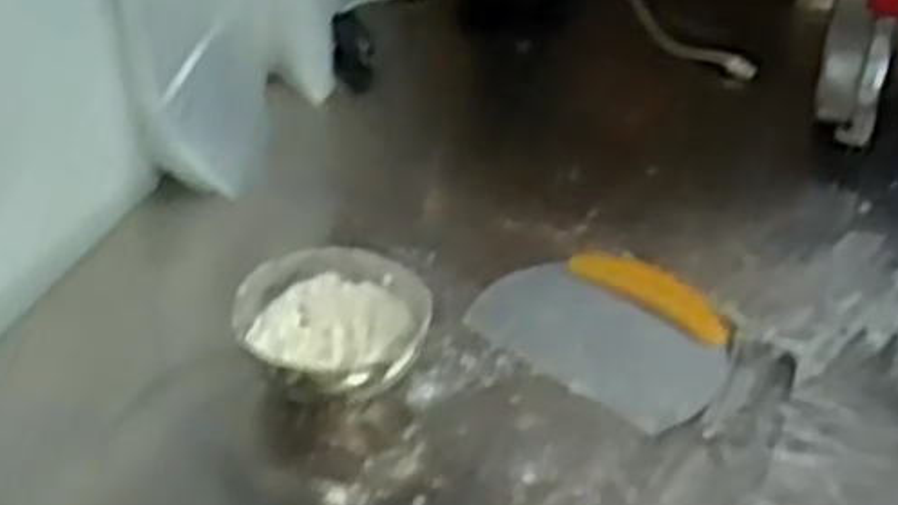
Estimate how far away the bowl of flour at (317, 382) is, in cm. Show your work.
Edge pixels: (230, 321), (432, 319)
True size ≈ 12.1 cm
Size in pixels = √((432 - 230)² + (321 - 319)²) = 202 px
Focal length ≈ 1340 px
Distance = focal length · true size / size in pixels = 1340 · 12.1 / 202 = 80.3 cm
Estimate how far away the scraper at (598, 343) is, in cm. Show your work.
Edge pixels: (501, 278), (716, 399)
True size ≈ 15.2 cm
Size in pixels = √((716 - 501)² + (399 - 278)²) = 247 px
Distance = focal length · true size / size in pixels = 1340 · 15.2 / 247 = 82.5 cm
